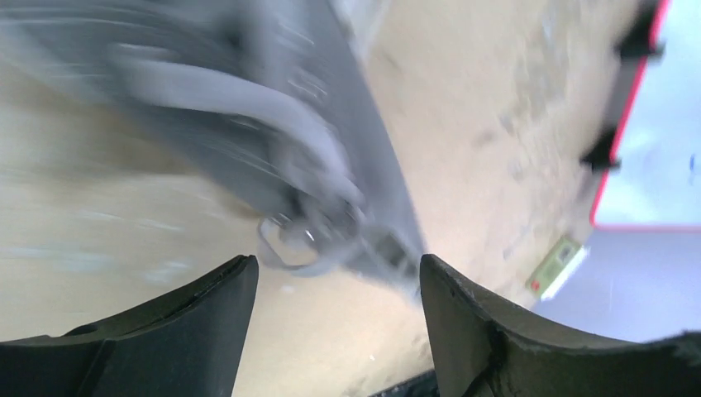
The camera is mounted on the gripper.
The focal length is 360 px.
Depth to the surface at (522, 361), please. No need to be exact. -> 6 centimetres, roughly.
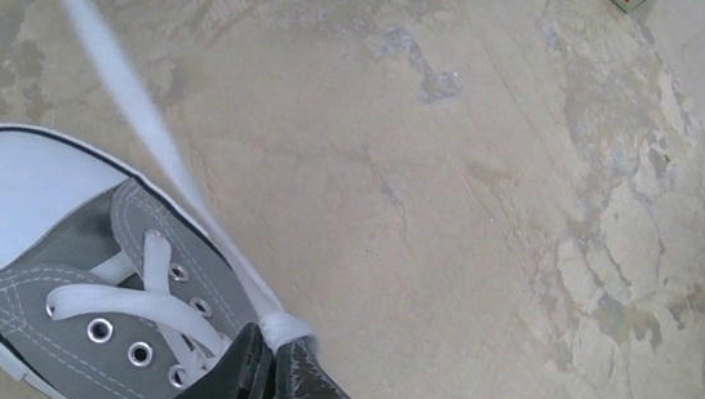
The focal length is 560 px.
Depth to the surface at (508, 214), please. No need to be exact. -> 33 centimetres, roughly.
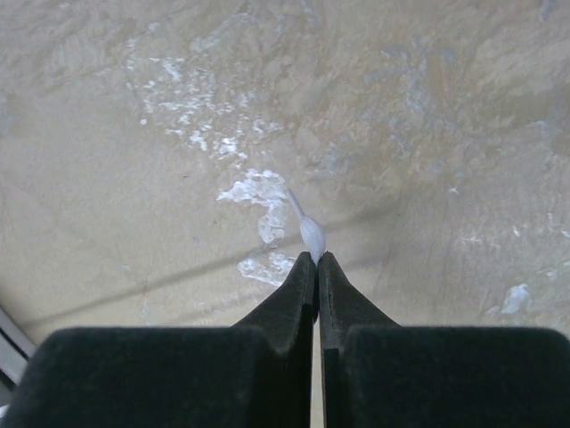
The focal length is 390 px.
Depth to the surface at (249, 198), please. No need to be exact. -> 18 centimetres, roughly.
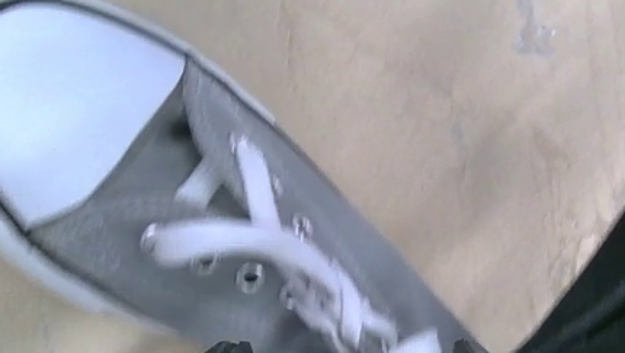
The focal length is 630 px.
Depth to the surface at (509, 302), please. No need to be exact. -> 32 centimetres, roughly.
